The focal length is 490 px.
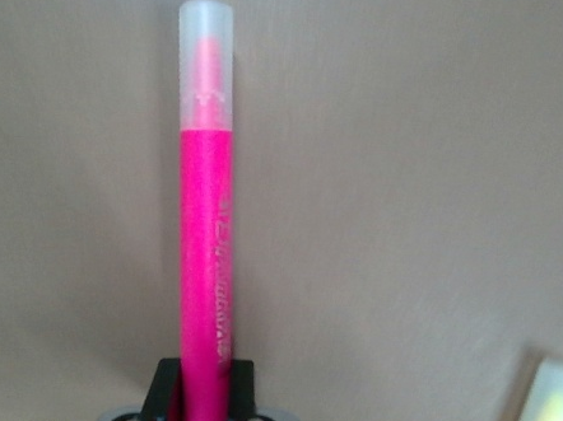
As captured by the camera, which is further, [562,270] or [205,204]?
[562,270]

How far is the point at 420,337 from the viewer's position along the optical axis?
168 millimetres

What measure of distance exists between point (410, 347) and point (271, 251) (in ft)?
0.19

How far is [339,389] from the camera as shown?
167mm

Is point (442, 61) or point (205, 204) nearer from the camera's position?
point (205, 204)

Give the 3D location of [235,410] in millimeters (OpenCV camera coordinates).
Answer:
(-12, 53, 128)

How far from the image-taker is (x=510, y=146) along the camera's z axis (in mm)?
167

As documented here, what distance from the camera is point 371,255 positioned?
16.5cm

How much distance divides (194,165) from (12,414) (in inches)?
4.21

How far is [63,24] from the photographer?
0.15 m

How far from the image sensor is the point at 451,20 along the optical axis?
0.16 metres

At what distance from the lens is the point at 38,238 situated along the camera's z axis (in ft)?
0.51

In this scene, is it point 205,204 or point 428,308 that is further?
point 428,308

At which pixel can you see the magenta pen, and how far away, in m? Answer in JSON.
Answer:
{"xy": [206, 280], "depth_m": 0.138}

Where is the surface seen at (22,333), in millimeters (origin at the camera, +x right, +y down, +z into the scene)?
(-86, 41, 156)

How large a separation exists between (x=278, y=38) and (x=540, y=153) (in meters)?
0.09

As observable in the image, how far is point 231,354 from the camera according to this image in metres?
0.15

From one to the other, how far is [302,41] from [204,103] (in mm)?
44
